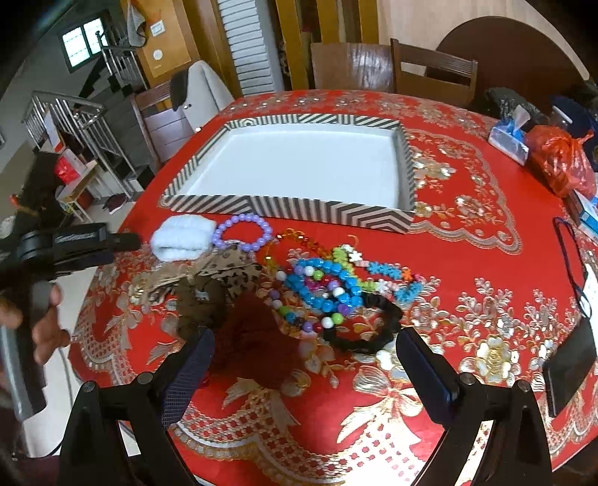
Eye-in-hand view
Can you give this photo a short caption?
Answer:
Bracelets and hair ties beside an empty tray
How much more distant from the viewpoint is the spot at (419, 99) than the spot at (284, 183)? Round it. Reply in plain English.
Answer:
Depth difference is 0.16 metres.
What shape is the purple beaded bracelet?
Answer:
It is round, like a ring.
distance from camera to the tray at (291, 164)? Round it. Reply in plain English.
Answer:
Approximately 0.32 metres.
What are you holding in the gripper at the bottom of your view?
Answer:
Nothing, the gripper's jaws are open and empty.
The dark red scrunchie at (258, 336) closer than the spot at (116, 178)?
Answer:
yes
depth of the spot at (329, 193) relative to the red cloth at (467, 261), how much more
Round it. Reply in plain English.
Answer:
Roughly 0.07 metres.
